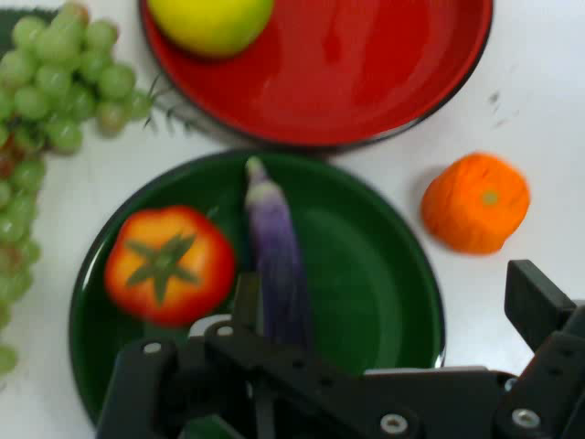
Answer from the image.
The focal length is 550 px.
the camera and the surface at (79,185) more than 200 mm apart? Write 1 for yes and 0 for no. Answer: 1
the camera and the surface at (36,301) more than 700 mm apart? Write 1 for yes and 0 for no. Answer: 0
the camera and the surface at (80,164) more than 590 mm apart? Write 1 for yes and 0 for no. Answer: 0
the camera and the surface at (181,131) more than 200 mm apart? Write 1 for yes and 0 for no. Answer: 1
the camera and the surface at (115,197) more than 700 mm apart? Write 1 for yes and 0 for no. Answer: 0
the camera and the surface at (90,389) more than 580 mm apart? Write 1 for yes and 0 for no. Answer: 0
